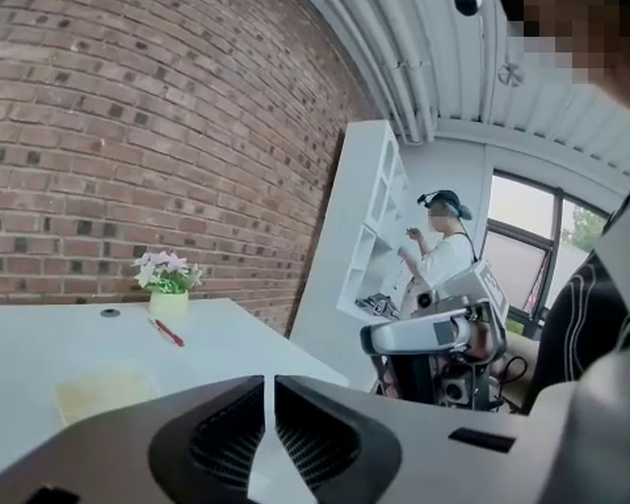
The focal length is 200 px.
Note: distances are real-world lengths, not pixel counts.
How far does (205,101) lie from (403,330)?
83.3 centimetres

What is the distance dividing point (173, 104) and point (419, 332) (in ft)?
2.65

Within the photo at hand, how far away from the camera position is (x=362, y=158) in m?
1.16

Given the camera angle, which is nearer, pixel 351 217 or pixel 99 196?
pixel 99 196

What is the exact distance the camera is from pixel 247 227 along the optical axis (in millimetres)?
839

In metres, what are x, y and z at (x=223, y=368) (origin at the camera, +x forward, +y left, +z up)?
(0.359, 0.195, -0.257)

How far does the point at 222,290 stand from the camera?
79.3 centimetres

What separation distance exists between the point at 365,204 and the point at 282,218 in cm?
47.0

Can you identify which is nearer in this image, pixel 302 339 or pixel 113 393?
pixel 113 393

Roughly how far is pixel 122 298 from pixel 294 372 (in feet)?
1.93

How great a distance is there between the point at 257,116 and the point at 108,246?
748 millimetres

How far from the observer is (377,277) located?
6.628 ft

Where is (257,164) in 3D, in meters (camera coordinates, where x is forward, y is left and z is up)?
(0.805, 0.234, 0.383)

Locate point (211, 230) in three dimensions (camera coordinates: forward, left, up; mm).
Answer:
(691, 388, 91)

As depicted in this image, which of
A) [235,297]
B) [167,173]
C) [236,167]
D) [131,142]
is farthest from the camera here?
[235,297]

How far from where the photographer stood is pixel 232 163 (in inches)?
27.67

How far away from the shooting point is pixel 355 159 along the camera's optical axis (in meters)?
1.19

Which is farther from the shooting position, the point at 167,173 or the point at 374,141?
the point at 374,141

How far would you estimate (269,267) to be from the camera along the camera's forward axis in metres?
1.02

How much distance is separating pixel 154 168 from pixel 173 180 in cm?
7.4

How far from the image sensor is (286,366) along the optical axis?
1.465ft

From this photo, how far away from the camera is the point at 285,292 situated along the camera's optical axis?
1.20 meters

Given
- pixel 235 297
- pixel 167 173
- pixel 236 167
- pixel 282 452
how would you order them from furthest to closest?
pixel 235 297 > pixel 236 167 > pixel 167 173 > pixel 282 452
